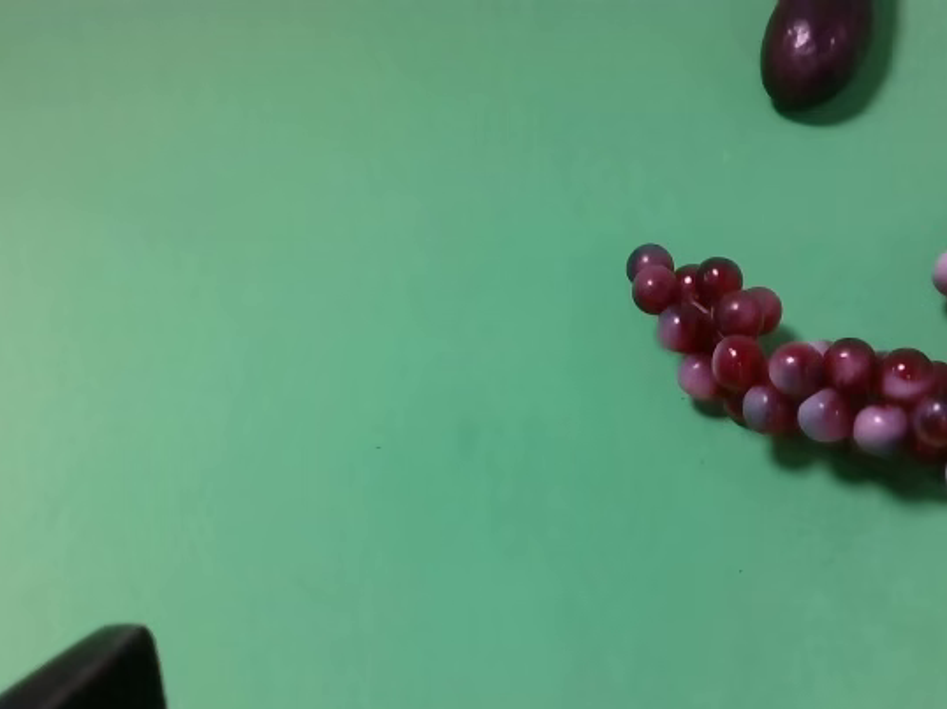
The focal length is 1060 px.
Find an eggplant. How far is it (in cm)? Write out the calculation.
Pixel: (814, 50)
Edge pixels: (761, 56), (861, 56)
Size in the image = 861 − 761 = 100 px
Physical size ≈ 4.0 cm
Depth = focal length × physical size ÷ size in the image = 1060 × 4.0 ÷ 100 = 42.4 cm
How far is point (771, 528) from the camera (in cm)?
33.5
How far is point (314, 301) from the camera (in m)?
0.41
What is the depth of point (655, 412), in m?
0.36
